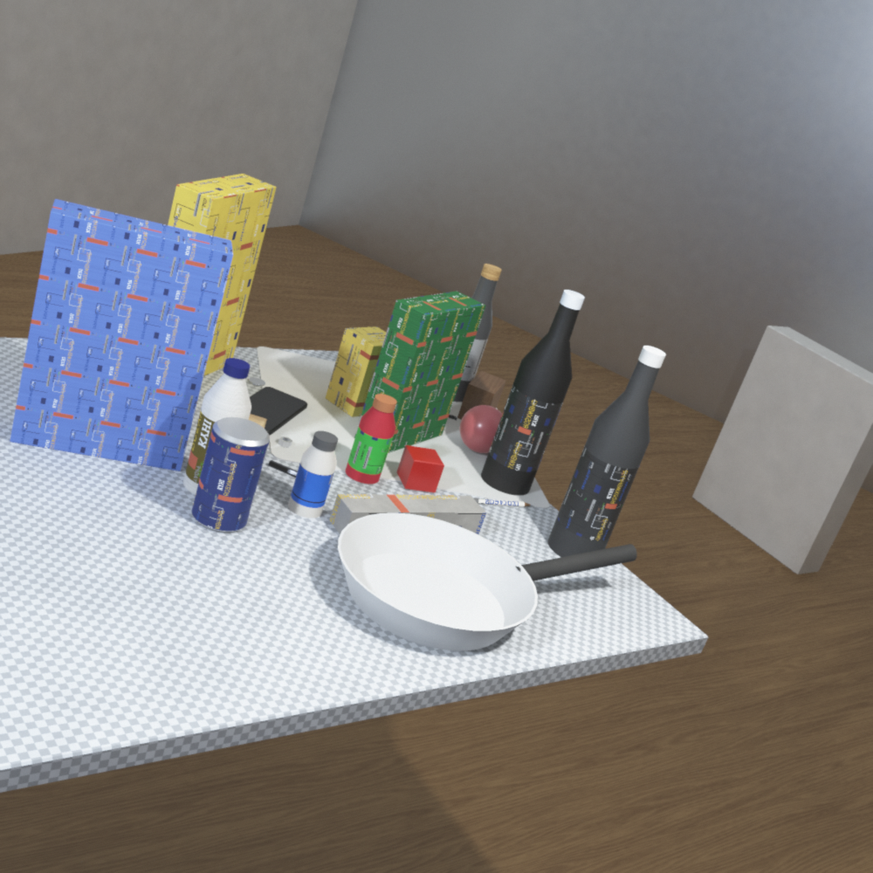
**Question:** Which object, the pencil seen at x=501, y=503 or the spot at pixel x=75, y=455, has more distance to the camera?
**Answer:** The pencil seen at x=501, y=503 sits farther back.

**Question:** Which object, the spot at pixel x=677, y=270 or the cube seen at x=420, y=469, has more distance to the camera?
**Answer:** The spot at pixel x=677, y=270 sits farther back.

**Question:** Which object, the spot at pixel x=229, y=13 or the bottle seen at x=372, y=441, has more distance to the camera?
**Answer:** The spot at pixel x=229, y=13 sits farther back.

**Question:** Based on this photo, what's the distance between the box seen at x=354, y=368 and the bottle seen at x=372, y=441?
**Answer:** It's about 0.23 m.

